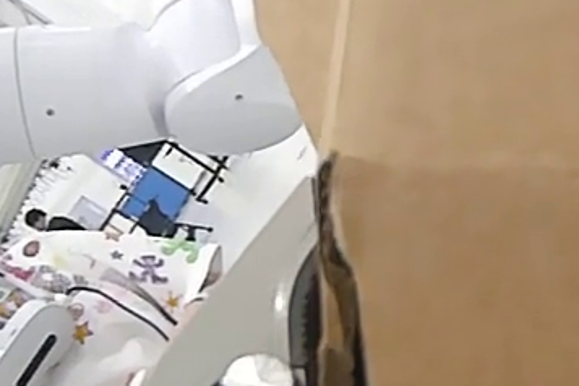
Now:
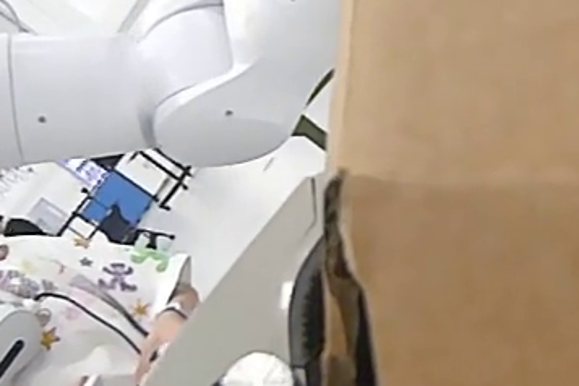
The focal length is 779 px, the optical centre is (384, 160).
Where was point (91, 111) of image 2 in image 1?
[99, 101]
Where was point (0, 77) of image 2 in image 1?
[6, 70]
